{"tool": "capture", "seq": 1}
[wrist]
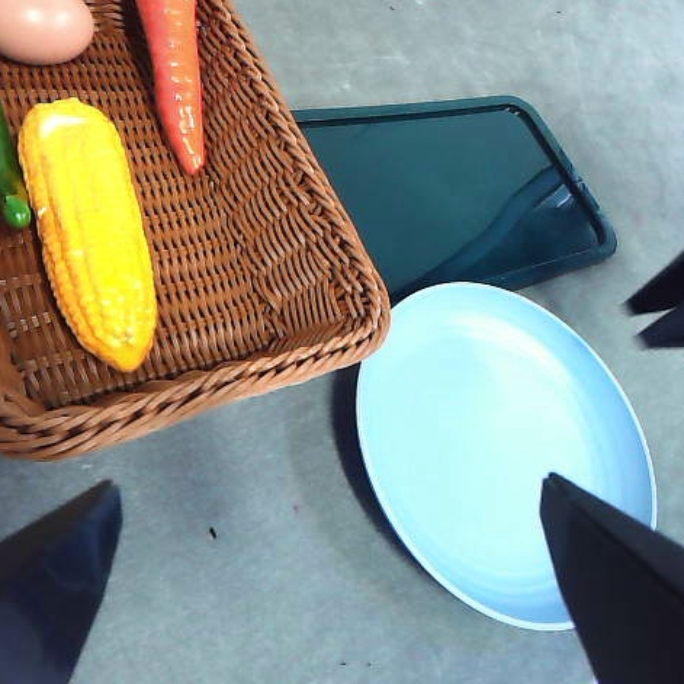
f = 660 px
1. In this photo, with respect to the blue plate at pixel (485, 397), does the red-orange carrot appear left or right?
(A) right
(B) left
B
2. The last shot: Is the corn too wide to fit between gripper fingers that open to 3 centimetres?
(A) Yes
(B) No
A
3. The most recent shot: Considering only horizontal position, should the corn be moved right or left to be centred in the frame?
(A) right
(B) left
A
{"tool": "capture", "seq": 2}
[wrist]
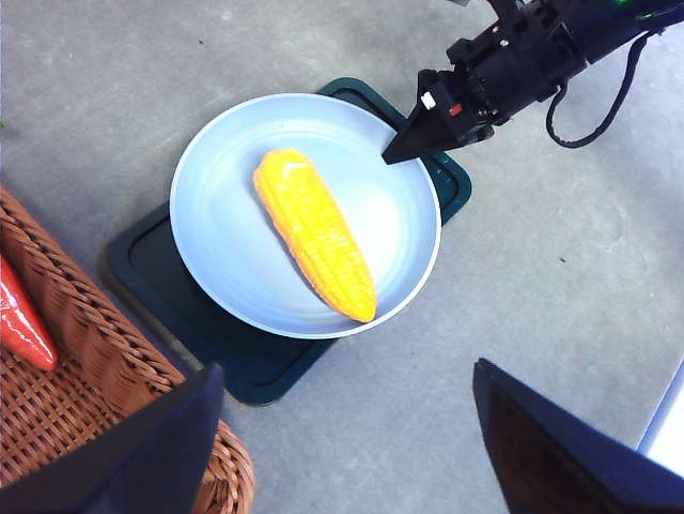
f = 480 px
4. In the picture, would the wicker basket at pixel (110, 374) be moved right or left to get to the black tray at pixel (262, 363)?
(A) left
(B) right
B
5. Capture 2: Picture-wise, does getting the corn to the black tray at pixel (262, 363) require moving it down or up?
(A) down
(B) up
A
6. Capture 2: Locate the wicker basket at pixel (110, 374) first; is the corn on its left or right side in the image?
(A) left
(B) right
B
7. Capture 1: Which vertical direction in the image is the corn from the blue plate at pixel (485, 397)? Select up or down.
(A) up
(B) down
A
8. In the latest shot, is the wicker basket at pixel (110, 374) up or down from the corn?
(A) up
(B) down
B
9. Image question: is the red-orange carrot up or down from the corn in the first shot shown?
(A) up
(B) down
A
